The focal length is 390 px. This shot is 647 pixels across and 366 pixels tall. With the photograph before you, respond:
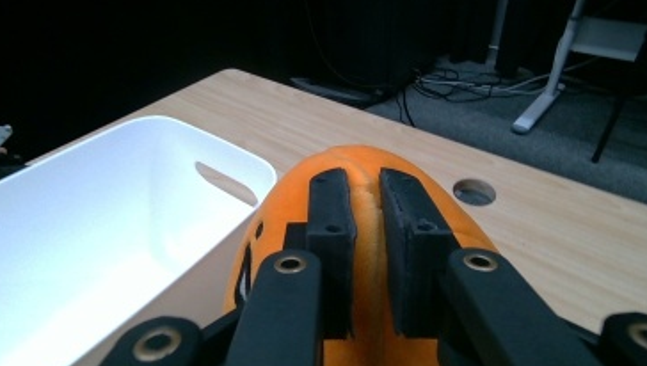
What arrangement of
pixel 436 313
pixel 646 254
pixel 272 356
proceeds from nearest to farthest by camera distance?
pixel 272 356
pixel 436 313
pixel 646 254

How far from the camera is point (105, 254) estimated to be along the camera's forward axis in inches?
14.40

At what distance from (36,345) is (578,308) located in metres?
0.474

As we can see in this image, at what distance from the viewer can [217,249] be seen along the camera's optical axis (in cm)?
22.6

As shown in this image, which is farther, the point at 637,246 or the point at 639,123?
the point at 639,123

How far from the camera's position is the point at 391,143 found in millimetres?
547

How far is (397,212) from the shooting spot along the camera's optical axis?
0.084 metres

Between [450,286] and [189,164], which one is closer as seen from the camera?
[450,286]

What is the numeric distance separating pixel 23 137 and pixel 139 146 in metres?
1.145

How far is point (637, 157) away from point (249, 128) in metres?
1.614

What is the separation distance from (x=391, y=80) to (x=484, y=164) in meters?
1.375

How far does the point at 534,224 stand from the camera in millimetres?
418

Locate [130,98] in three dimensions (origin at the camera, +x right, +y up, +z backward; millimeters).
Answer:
(-705, 310, -1410)

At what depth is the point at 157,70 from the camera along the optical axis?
1.450 metres

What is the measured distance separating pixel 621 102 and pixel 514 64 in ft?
2.254

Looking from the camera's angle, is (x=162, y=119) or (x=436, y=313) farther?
(x=162, y=119)

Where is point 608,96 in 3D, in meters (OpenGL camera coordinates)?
(1.389, 0.420, -1.837)

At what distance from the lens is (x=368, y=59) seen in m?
1.738

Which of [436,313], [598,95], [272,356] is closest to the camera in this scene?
[272,356]

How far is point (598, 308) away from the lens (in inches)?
13.46

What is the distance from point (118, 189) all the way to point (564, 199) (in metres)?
0.476

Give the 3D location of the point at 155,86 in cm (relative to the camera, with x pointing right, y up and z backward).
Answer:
(-63.9, 37.0, -146.5)

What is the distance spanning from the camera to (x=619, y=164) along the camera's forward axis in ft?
4.800
